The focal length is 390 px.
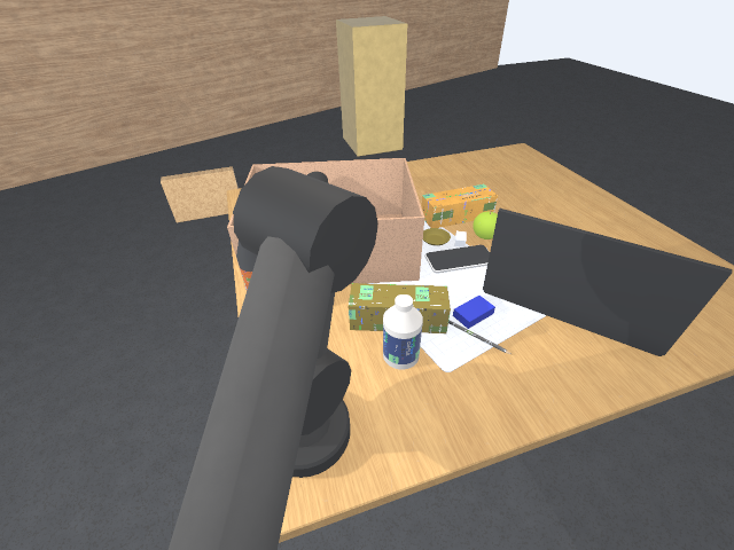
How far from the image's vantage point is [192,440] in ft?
4.29

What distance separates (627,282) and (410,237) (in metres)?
0.40

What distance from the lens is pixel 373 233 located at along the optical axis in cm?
42.9

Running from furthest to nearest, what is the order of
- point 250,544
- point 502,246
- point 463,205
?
1. point 463,205
2. point 502,246
3. point 250,544

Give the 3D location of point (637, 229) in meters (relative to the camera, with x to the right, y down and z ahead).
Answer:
(0.728, -0.122, 1.041)

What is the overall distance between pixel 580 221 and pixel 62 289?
228.6 cm

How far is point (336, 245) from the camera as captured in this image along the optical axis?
1.258 ft

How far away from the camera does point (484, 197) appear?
1051 millimetres

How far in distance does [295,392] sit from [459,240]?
29.24 inches

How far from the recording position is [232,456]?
0.30m

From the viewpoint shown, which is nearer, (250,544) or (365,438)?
(250,544)

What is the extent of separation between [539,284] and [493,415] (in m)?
0.28

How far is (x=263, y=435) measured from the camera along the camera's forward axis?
1.005ft

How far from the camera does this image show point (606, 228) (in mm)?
1048

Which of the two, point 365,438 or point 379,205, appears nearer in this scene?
point 365,438

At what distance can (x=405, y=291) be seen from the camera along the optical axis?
2.516 ft

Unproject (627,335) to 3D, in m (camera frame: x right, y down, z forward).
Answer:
(0.488, 0.113, 0.723)

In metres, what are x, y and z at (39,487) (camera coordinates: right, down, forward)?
(-1.018, 0.662, 1.201)

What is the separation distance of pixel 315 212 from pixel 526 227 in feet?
1.57

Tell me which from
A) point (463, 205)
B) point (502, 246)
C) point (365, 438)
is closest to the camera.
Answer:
point (365, 438)

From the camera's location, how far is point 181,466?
1240 mm

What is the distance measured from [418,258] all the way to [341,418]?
396 mm

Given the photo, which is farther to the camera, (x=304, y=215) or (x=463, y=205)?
(x=463, y=205)
